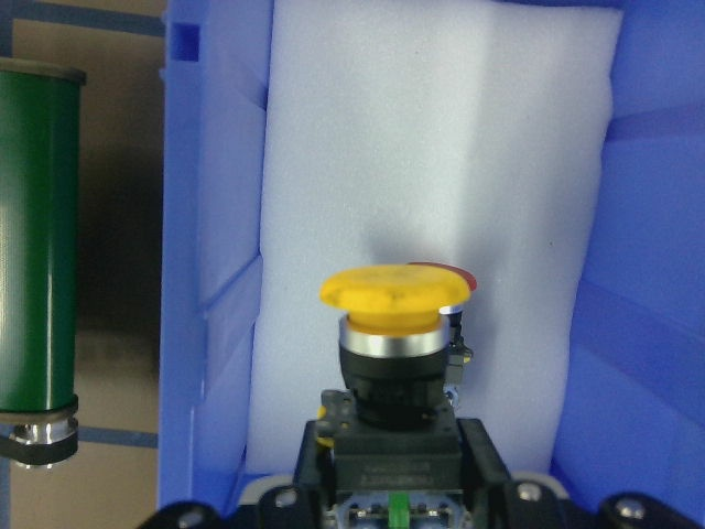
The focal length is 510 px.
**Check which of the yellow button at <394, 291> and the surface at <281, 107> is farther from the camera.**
The surface at <281, 107>

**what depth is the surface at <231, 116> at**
19 cm

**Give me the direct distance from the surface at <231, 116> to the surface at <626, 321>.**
20 cm

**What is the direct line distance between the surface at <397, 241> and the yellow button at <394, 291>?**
13 cm

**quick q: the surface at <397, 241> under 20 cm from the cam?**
Nope

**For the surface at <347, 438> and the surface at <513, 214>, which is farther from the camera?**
The surface at <513, 214>

